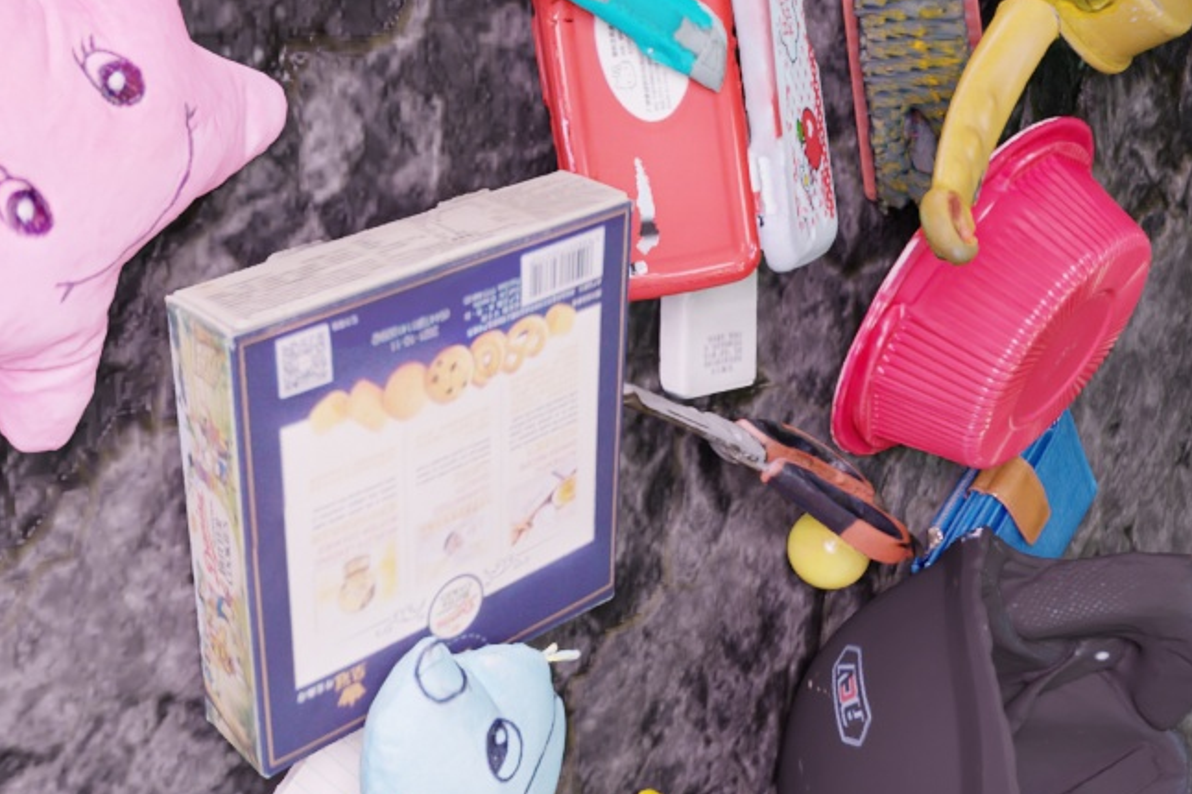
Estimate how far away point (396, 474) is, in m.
0.60
